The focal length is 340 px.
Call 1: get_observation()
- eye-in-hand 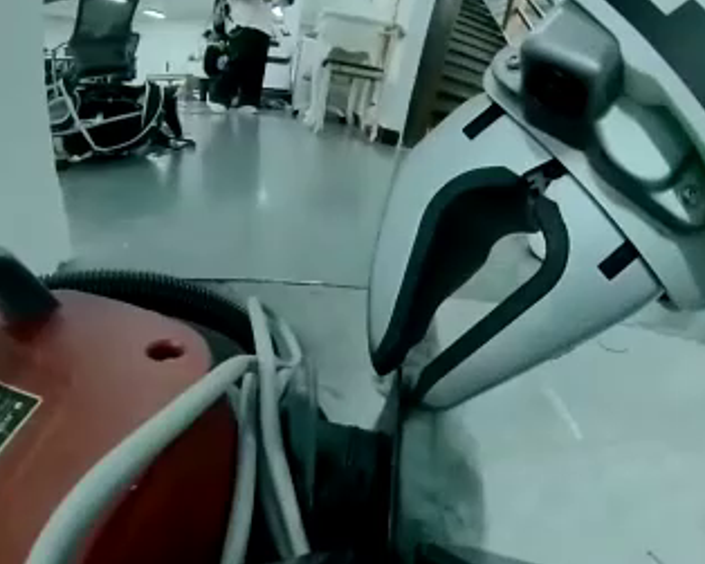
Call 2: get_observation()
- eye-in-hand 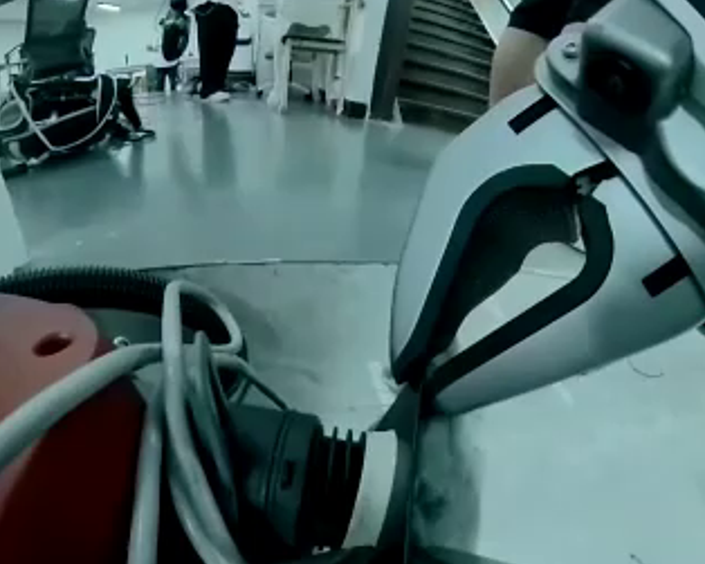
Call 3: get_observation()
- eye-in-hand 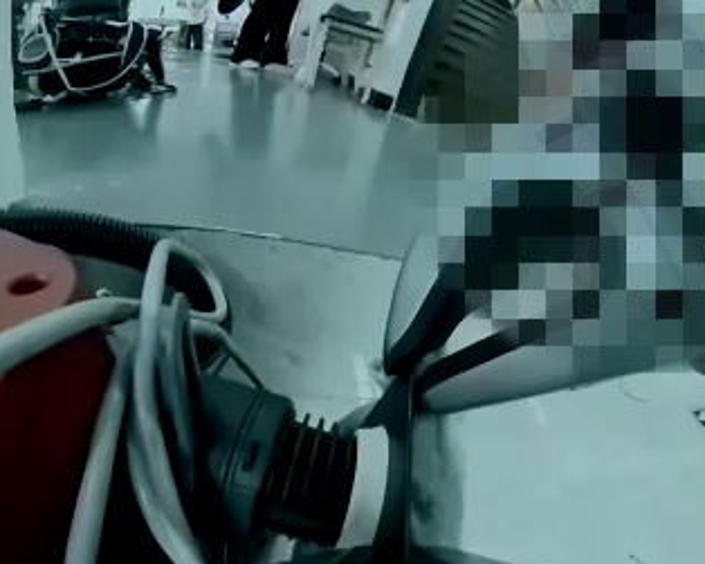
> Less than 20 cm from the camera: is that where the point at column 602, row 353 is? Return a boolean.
True
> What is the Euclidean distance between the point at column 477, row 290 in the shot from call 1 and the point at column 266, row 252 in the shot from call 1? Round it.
33 cm
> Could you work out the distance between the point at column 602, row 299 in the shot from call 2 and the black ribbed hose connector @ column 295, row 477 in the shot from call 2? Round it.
About 12 cm, straight-line.
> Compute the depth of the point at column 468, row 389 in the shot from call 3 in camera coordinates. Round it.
The point at column 468, row 389 in the shot from call 3 sits about 11 cm away.
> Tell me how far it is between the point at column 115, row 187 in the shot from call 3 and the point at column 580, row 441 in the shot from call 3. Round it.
68 cm or so.
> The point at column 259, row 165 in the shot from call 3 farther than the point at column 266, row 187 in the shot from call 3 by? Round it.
It's 9 cm farther away.
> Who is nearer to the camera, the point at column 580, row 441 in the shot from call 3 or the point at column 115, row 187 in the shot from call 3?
the point at column 580, row 441 in the shot from call 3
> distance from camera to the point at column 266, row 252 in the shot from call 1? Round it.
Its depth is about 52 cm.
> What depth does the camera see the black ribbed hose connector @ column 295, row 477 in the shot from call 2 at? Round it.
Roughly 10 cm.
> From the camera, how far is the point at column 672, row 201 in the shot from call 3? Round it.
It's about 8 cm away.
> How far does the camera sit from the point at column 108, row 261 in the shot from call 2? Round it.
Depth: 41 cm.
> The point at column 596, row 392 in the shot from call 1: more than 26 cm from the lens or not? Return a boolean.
True
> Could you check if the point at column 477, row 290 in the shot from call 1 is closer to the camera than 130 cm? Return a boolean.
True
